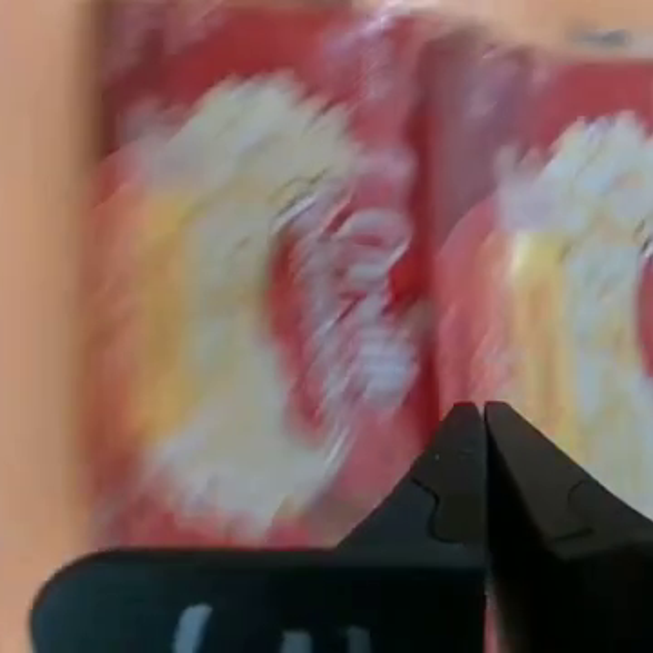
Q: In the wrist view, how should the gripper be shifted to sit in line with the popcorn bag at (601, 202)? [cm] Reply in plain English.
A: 4.1 centimeters right and 3.2 centimeters up to line up with the popcorn bag at (601, 202).
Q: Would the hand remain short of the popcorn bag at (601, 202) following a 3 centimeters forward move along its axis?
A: Yes.
